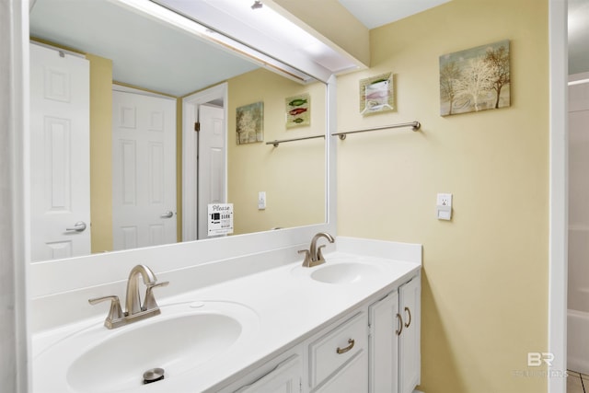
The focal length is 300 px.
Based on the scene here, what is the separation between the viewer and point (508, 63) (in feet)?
4.60

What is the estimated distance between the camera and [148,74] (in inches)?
45.0

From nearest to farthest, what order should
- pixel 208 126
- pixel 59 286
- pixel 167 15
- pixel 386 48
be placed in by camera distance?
1. pixel 59 286
2. pixel 167 15
3. pixel 208 126
4. pixel 386 48

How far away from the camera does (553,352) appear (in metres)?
1.32

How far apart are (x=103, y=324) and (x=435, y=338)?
63.3 inches

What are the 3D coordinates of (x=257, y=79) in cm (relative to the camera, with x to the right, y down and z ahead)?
(-20, -62, 158)

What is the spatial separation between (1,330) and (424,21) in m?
2.03

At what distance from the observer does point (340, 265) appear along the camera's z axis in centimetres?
174

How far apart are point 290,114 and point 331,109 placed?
328 millimetres

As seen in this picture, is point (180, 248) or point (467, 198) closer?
point (180, 248)

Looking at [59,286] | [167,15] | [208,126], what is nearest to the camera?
[59,286]

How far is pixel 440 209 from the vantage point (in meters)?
1.61

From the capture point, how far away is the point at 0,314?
0.77 feet

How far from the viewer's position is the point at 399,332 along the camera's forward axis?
1.47 m

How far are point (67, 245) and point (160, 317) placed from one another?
0.38m

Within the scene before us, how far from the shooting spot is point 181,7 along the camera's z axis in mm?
1156

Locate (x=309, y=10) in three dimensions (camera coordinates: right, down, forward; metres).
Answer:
(0.07, -0.88, 1.40)

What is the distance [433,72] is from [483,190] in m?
0.68

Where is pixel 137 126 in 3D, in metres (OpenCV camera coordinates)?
(-0.59, -0.26, 1.12)

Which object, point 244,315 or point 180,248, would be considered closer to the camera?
point 244,315

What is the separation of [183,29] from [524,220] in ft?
5.69

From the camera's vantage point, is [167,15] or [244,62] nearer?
[167,15]

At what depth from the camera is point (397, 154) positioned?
1766 mm
